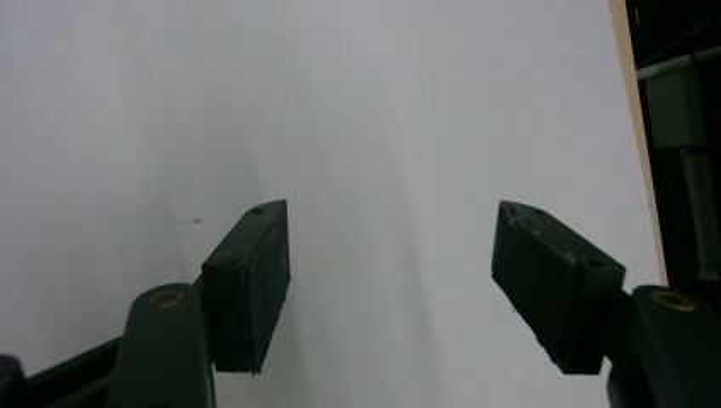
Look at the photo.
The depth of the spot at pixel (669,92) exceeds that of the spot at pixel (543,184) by 114 centimetres.
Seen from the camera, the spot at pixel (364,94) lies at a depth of 18 centimetres.
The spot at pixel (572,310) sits 7 centimetres from the camera.
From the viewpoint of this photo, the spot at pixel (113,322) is 12 centimetres away.
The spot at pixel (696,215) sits 120 centimetres from the camera.
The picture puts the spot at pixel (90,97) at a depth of 12 centimetres.
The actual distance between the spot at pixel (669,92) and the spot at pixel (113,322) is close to 185 centimetres.
